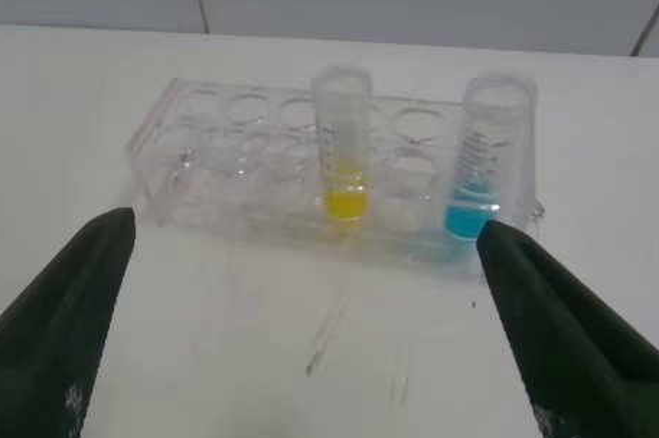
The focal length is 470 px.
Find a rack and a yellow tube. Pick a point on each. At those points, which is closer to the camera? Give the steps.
Rack: pixel (241, 159), depth ~ 35.2 cm
Yellow tube: pixel (343, 144), depth ~ 26.2 cm
Depths: 26.2 < 35.2
Answer: yellow tube
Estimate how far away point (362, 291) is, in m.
0.299
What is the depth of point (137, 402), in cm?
27.4
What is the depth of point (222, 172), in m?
0.360
